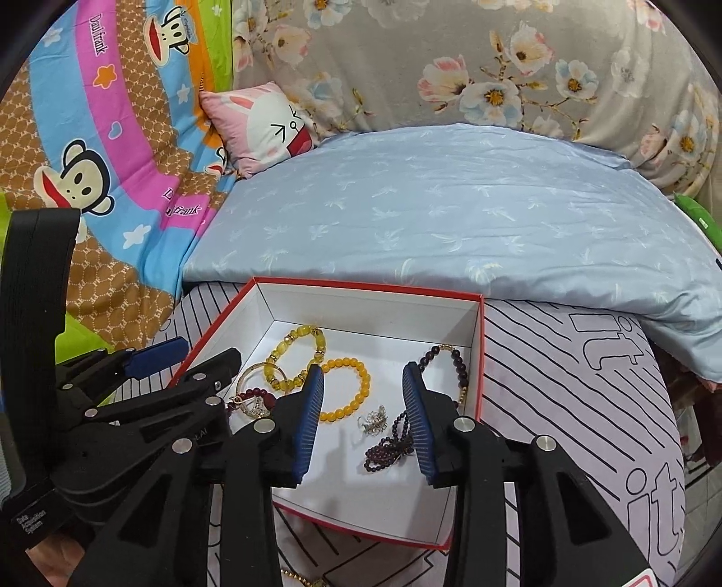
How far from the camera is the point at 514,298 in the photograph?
0.908 ft

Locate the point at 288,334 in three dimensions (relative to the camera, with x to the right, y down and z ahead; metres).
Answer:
(-0.082, 0.034, 0.301)

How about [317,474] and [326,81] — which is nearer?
[317,474]

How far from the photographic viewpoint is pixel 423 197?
437mm

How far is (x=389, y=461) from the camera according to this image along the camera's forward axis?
181mm

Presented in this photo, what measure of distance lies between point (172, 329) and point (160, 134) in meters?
0.525

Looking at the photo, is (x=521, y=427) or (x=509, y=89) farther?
(x=509, y=89)

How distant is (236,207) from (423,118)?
72.2 centimetres

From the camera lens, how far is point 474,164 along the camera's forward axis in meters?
0.565

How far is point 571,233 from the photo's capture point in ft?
1.038

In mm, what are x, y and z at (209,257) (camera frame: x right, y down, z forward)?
(-248, -75, 401)

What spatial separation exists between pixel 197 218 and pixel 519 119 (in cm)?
102.2

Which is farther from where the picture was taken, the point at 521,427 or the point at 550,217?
the point at 550,217

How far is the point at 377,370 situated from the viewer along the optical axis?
25.0 cm

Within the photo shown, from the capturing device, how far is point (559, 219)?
346 millimetres

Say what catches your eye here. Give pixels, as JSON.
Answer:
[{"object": "gold chain", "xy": [298, 578]}]

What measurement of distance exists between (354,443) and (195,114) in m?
0.927

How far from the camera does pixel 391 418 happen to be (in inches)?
8.34
